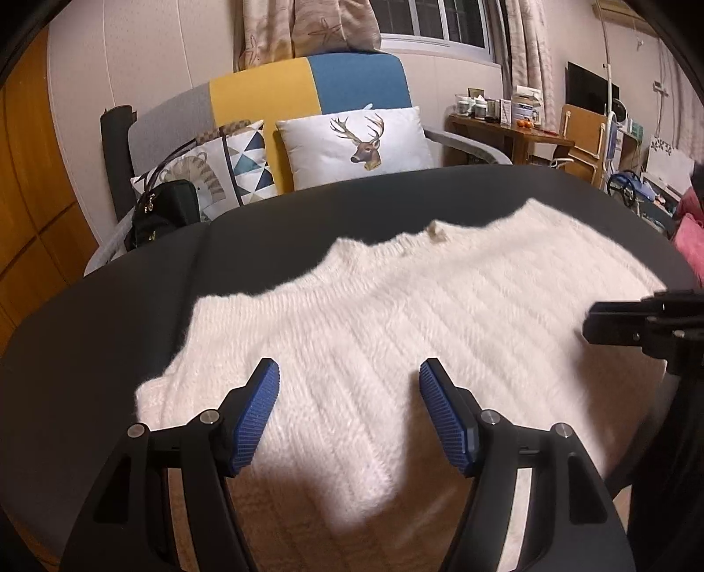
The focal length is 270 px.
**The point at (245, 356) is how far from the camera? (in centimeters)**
Approx. 15.2 cm.

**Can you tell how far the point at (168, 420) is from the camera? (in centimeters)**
Approx. 11.3 cm.

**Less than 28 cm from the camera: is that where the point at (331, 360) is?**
Yes.

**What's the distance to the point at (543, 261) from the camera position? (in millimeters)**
Approx. 185 mm.

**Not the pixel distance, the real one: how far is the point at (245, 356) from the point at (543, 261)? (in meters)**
Approx. 0.240 m.

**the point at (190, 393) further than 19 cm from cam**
No.

